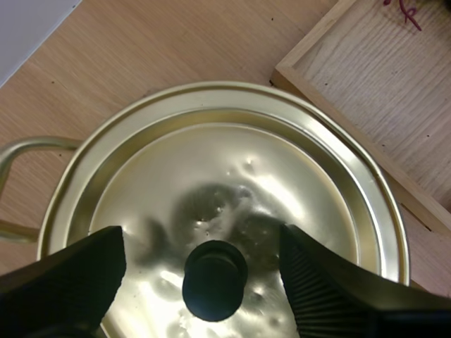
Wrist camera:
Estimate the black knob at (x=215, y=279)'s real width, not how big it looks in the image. 22 millimeters
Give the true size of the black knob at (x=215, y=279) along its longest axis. 32 millimeters
